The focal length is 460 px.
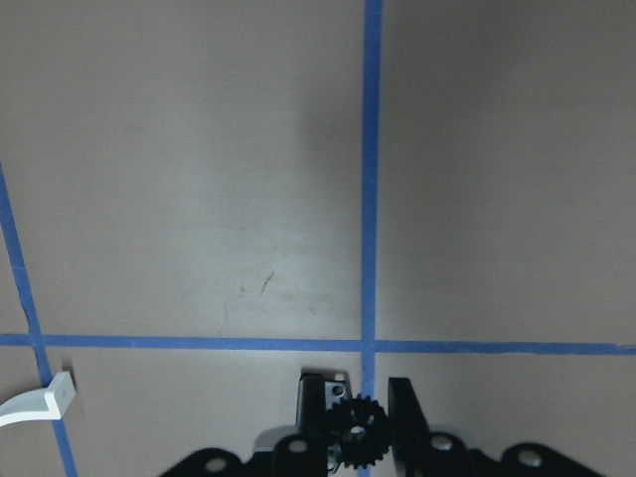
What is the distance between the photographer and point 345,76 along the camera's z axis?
27.2 centimetres

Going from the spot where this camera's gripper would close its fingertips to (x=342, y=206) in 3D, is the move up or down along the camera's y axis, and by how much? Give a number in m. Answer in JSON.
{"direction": "up", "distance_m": 0.080}

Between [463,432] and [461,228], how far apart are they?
6.66 inches

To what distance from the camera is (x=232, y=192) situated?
0.975 ft

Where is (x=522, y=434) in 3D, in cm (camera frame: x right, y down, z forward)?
(15.7, 15.2, 35.9)

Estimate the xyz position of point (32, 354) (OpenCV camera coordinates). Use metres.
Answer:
(-0.215, 0.085, 0.343)

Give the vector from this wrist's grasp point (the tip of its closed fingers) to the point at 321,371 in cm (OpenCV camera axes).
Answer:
(-1.2, 4.0, 18.2)

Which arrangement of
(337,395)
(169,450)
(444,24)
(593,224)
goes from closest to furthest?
(444,24)
(593,224)
(337,395)
(169,450)

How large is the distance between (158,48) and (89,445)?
31.1cm

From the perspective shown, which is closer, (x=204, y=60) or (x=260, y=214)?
(x=204, y=60)

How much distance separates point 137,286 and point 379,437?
0.23m

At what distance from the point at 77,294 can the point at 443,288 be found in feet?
0.84

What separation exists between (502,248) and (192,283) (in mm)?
212

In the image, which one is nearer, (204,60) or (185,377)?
(204,60)

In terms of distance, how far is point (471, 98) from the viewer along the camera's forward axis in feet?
0.90

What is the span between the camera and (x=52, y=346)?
1.116 ft

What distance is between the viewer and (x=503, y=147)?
28.4 cm

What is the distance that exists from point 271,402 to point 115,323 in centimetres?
13.0

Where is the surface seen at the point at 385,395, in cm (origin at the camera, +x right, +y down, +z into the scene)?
(4.9, 11.7, 34.9)

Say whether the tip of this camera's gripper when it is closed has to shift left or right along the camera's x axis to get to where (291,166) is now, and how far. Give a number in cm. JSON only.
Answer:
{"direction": "left", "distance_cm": 3.1}

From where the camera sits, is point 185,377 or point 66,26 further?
point 185,377

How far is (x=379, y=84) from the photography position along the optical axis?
10.74 inches

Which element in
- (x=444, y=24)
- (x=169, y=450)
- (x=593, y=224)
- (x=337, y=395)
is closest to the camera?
(x=444, y=24)

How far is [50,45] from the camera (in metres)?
0.27

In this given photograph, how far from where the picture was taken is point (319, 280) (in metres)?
0.32

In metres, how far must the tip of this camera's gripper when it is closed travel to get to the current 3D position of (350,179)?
0.16

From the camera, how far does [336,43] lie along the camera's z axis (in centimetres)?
26.6
